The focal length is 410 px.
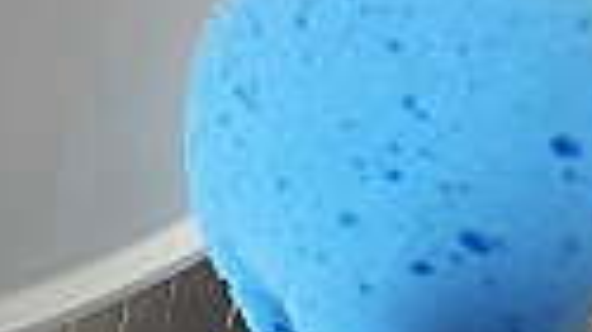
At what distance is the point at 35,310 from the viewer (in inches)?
6.96

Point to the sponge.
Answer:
(428, 158)

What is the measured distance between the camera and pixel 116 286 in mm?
182

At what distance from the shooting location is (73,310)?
17.9 cm

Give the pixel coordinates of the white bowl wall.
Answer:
[30,120]

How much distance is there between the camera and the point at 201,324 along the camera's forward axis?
819mm

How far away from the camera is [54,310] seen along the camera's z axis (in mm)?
176

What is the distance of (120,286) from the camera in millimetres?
183
